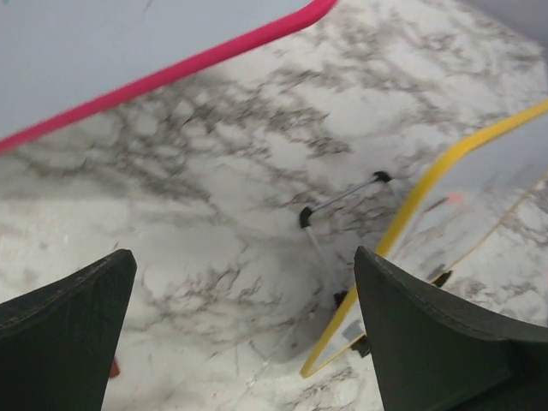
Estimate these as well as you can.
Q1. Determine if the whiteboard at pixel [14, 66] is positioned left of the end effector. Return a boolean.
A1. true

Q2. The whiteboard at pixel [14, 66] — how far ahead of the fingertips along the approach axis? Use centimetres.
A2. 10.9 cm in the pointing direction.

